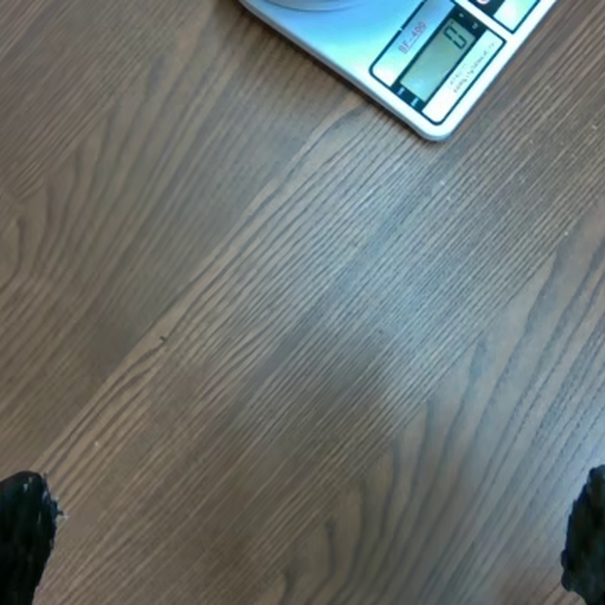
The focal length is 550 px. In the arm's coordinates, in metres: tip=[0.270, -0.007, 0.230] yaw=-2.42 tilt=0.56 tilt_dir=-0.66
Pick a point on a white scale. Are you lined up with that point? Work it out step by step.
White scale: pixel (422, 51)
Spot straight below the gripper: (359, 394)
Gap right in the image ≈ 0.038 m
Gap up in the image ≈ 0.208 m
Image right, in the arm's axes = (cos(yaw), sin(yaw)) = (cos(-2.42), sin(-2.42)) = (-0.751, -0.661)
Image up, in the arm's axes = (-sin(yaw), cos(yaw)) = (0.661, -0.751)
Move = gap right × image right + gap up × image up = 0.038 × (-0.751, -0.661) + 0.208 × (0.661, -0.751) = (0.109, -0.181) m
New position = tip + move = (0.270, -0.007) + (0.109, -0.181) = (0.379, -0.188) m
Length of the move = √(0.109² + (-0.181)²) = 0.211 m
Lined up (within 0.02 m)? 0.211 ≥ 0.02, so no
